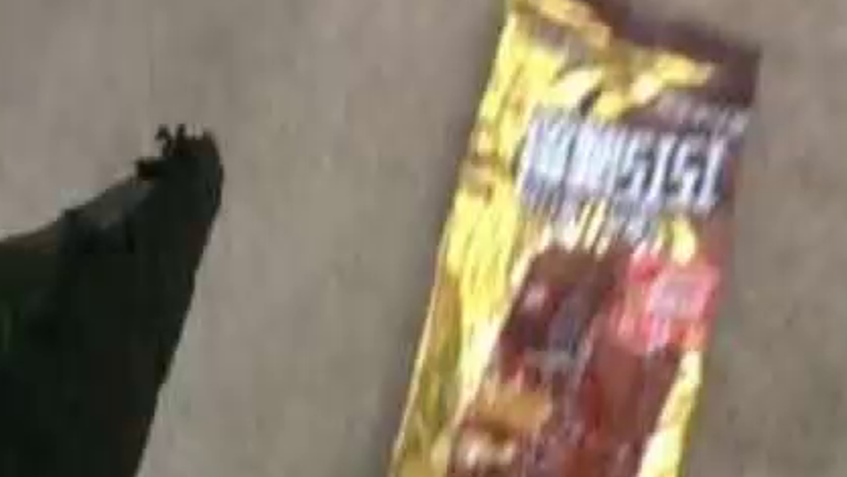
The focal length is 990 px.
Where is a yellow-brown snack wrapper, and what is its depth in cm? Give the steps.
Position in the image: (567, 417)
Opposite edges: (410, 375), (687, 438)
Span in the image = √((687 − 410)² + (438 − 375)²) = 284 px
True span ≈ 7.0 cm
Depth = focal length × true span / span in the image = 990 × 7.0 / 284 = 24.4 cm
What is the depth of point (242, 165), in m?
0.267
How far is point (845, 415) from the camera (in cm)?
26.2
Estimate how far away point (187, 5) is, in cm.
28.1
